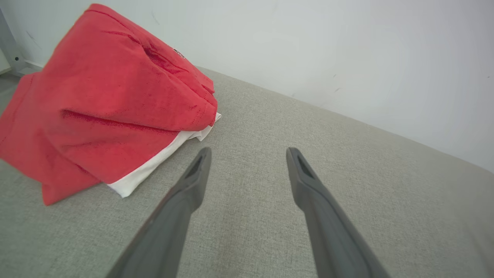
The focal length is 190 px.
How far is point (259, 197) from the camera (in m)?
0.201
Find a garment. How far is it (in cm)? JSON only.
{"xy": [100, 112], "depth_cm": 13.3}
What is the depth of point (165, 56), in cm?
18.3
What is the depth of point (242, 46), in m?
0.527
